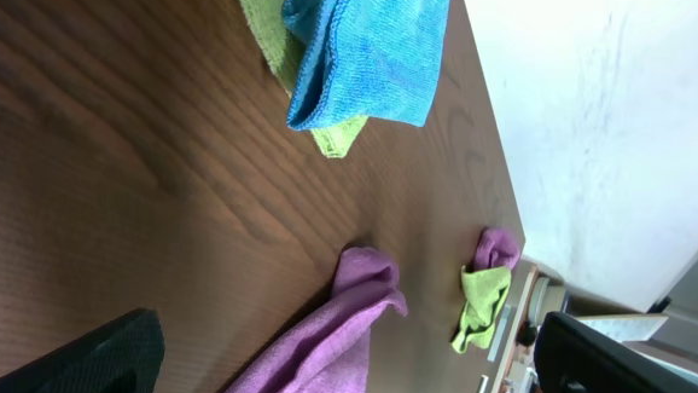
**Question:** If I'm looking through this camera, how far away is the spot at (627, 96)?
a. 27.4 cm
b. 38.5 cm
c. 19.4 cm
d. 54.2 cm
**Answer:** d

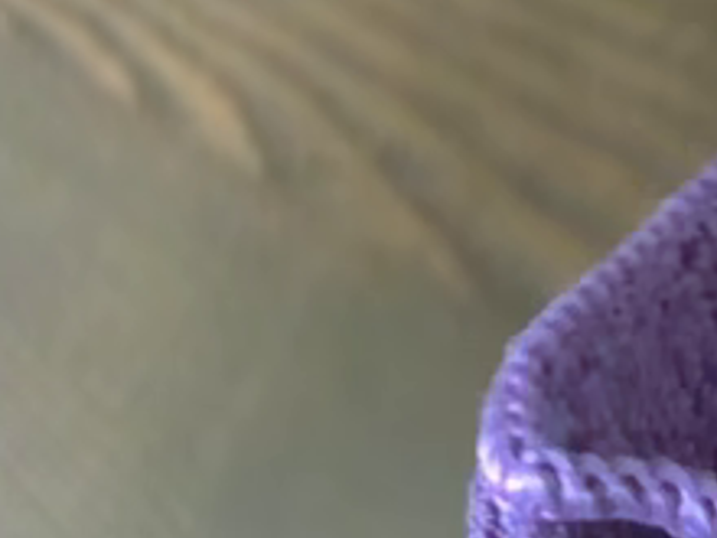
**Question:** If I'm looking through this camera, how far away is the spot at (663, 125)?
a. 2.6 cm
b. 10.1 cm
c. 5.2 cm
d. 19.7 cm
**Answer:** d

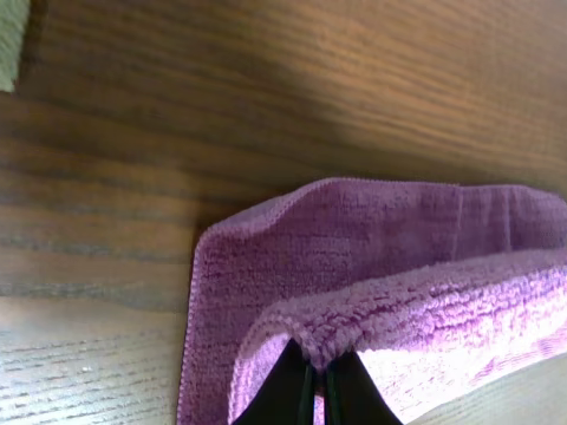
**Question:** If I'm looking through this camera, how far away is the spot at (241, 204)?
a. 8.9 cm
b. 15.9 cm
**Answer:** b

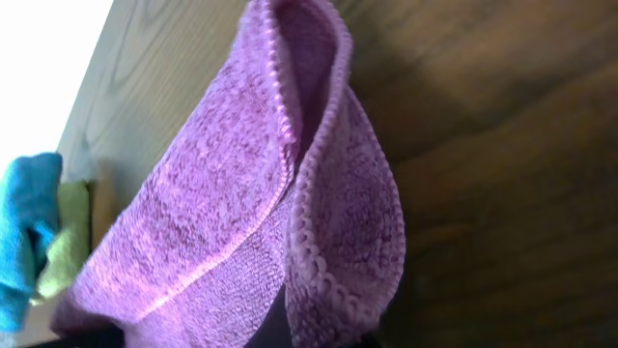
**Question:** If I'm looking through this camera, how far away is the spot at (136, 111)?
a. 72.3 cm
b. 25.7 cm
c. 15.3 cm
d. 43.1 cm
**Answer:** b

